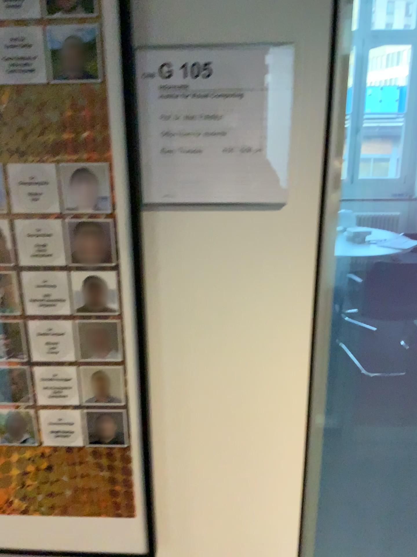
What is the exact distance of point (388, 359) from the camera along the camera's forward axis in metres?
3.44

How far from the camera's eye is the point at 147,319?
2.47ft

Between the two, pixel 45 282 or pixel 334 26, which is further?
pixel 45 282

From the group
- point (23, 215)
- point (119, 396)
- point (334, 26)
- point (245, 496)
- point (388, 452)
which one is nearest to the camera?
point (334, 26)

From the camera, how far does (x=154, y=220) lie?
0.70 meters

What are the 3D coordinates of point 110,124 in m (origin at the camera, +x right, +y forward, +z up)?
(-0.13, 0.64, 0.20)

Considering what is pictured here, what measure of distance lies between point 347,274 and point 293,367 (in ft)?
9.34

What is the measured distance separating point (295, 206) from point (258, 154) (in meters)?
0.09

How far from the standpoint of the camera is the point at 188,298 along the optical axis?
74 centimetres

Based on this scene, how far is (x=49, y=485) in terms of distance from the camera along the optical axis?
82 cm

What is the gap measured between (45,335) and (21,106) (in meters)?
0.34

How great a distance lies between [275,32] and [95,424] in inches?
26.0

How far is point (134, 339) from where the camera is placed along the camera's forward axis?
75 centimetres

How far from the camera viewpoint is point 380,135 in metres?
2.11

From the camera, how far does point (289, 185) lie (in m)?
0.68

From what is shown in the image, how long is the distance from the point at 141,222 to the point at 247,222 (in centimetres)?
16

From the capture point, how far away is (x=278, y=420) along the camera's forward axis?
796mm

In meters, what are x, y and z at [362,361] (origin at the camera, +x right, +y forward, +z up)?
(1.14, 3.42, -0.65)

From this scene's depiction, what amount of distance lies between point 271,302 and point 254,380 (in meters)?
0.14

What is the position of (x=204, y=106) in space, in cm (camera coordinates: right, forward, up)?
(0, 65, 23)

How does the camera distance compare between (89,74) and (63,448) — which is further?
(63,448)

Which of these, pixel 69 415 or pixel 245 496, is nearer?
pixel 69 415

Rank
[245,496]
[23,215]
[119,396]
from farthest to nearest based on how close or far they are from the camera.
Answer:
[245,496] > [119,396] > [23,215]
